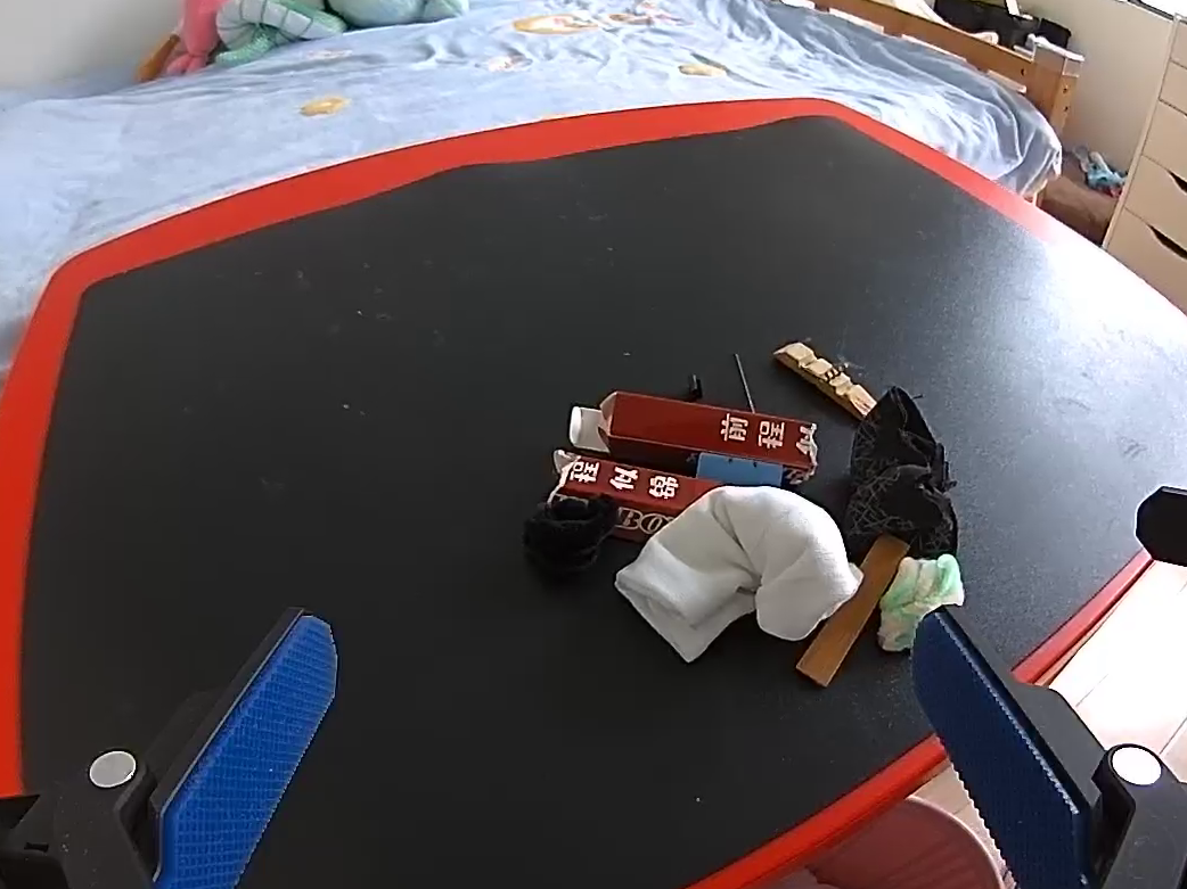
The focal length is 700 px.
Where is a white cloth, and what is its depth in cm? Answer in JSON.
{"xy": [739, 550], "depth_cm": 21.4}
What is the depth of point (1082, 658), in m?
0.69
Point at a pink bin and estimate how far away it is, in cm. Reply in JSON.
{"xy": [916, 858], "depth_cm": 42.9}
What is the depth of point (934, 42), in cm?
101.6
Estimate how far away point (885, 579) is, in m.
0.22
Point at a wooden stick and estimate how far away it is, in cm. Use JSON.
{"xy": [828, 648], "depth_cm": 21.0}
